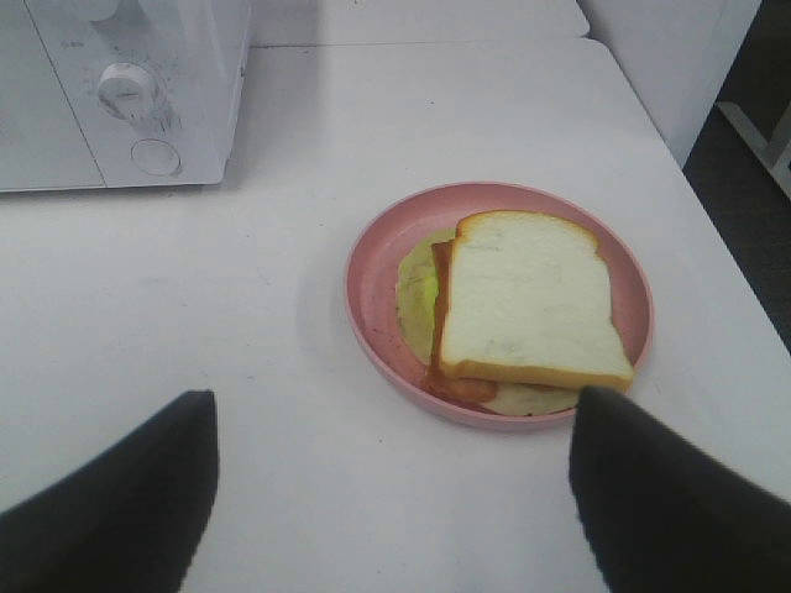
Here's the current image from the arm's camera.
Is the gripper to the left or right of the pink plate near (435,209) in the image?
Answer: left
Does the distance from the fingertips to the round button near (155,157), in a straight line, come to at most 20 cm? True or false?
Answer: false
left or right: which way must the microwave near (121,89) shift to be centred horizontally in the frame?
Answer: right
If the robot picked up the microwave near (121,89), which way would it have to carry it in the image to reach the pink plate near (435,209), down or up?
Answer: down
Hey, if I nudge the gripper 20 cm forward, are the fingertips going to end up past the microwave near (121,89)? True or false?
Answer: false
